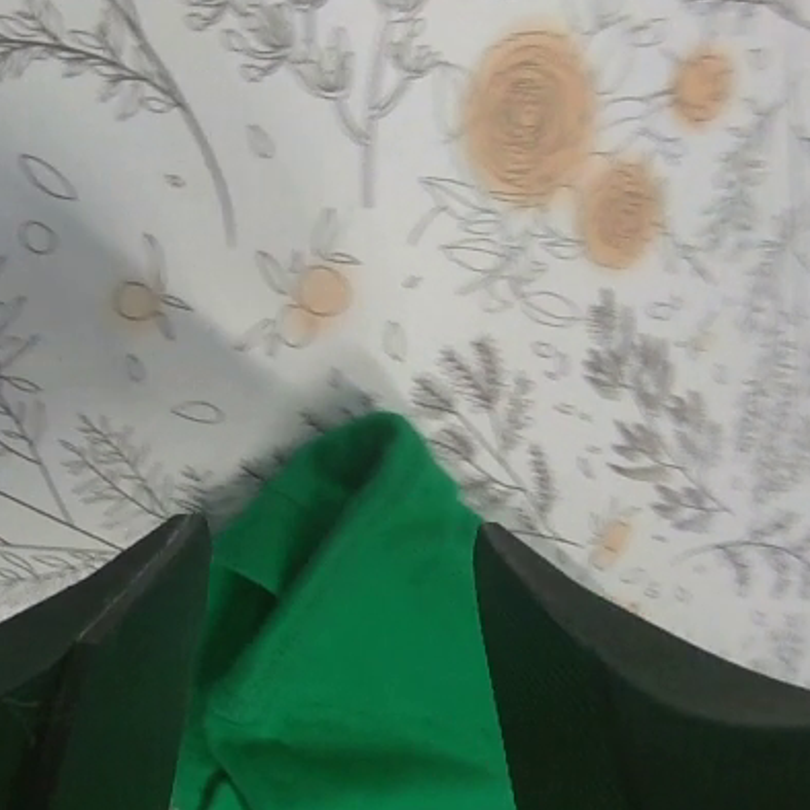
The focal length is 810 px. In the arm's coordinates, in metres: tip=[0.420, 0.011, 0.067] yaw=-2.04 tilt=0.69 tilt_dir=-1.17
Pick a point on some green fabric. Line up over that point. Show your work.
Green fabric: pixel (342, 782)
Where the gripper would land: (239, 449)
Offset right in the image ~ 0.021 m
Offset up in the image ~ -0.098 m
Image right, in the arm's axes = (cos(yaw), sin(yaw)) = (cos(-2.04), sin(-2.04)) = (-0.452, -0.892)
Image up, in the arm's axes = (-sin(yaw), cos(yaw)) = (0.892, -0.452)
Move = offset right * image right + offset up * image up = 0.021 * (-0.452, -0.892) + (-0.098) * (0.892, -0.452) = (-0.097, 0.026) m
Target = tip + move = (0.420, 0.011) + (-0.097, 0.026) = (0.323, 0.037) m
Length of the move = sqrt((-0.097)**2 + 0.026**2) = 0.100 m
Lined up to begin with (within 0.02 m)? 0.100 >= 0.02, so no
